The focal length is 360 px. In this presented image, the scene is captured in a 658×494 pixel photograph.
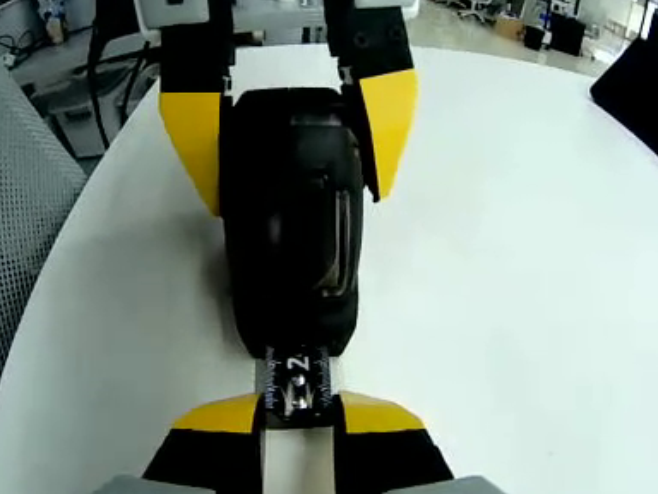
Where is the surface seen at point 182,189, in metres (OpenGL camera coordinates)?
(-0.090, 0.035, -0.209)

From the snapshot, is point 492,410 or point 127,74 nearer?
point 492,410

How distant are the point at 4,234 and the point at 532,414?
28.3 centimetres

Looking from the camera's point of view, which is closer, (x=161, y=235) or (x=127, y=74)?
(x=161, y=235)

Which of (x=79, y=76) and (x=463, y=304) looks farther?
(x=79, y=76)

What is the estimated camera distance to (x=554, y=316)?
0.517 feet

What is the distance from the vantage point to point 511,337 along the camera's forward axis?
150 millimetres

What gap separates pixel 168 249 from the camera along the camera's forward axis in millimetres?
176

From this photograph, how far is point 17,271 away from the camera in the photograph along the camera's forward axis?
0.15m

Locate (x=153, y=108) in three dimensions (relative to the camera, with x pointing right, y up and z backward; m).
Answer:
(-0.160, 0.127, -0.290)

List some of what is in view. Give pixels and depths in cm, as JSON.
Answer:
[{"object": "blade", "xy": [295, 385], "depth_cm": 11.9}, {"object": "black case", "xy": [288, 216], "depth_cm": 10.5}]

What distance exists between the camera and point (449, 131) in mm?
274

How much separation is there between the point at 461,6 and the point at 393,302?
4819 mm

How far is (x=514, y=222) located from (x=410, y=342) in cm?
11.1

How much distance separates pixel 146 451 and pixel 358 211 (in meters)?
0.12

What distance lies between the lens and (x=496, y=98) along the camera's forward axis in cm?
33.6

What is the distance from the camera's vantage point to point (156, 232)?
0.18 metres

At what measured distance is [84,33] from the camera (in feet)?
2.85
